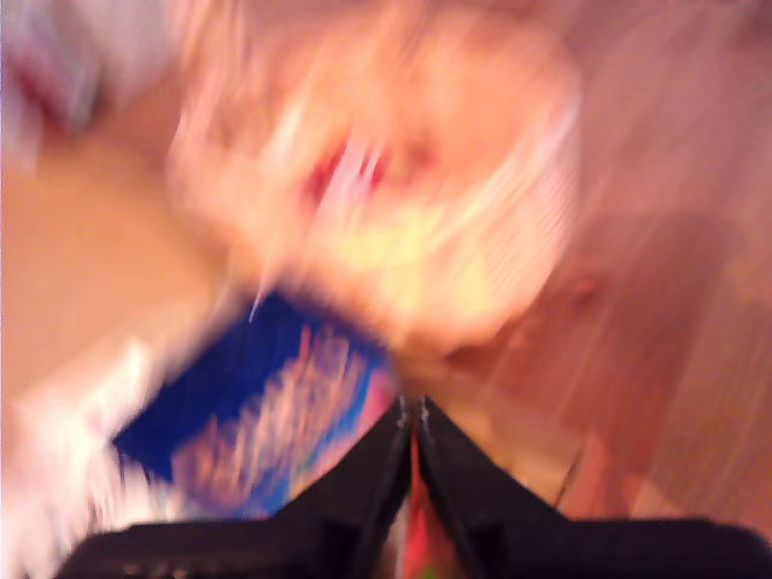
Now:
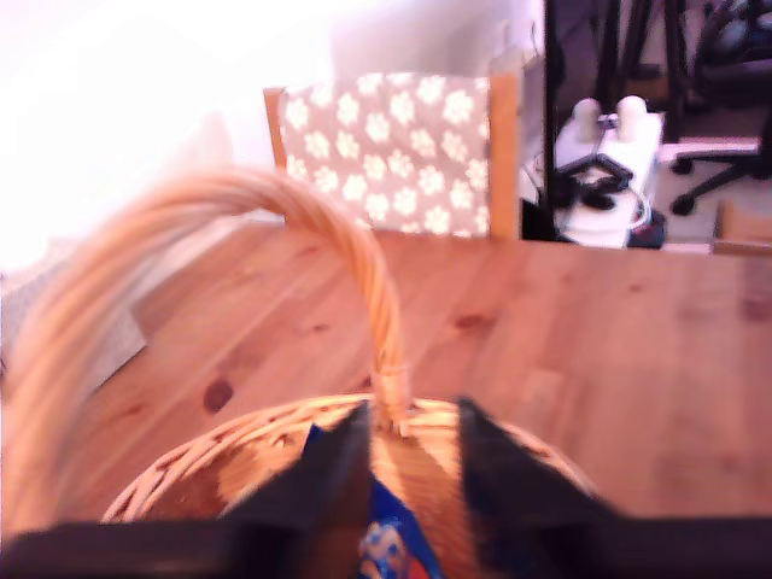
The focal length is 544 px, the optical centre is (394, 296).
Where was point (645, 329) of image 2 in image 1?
[635, 58]
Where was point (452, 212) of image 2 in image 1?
out of view
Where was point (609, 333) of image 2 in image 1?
[602, 59]
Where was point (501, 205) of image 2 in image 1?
out of view
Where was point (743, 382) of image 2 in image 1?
[701, 100]
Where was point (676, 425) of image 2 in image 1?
[635, 127]
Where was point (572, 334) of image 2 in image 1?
[570, 59]
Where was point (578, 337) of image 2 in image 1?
[574, 61]
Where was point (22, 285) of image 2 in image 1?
out of view
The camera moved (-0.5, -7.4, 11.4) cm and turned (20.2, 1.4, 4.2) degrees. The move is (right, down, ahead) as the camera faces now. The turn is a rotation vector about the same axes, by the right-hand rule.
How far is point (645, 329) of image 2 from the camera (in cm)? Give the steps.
In image 1: (635, 58)
Lens distortion: small
With the camera's turn undone = (635, 58) rotated by (-20.2, -1.4, -4.2) degrees = (590, 250)
Disparity in y = 250 - 329 = -79 px
Pixels from centre = 250 - 296 = -46 px
Depth = (focal length × move down - pixels from centre × move ahead) / disparity = (544 × (-7.4) - (-46) × 11.4) / (-79) = (-4025.6 - (-524.4)) / (-79) = -3501.2 / (-79) = 44.3 cm
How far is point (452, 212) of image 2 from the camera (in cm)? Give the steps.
In image 1: out of view, so can't triangulate
Estimated depth ≈ 63.1 cm
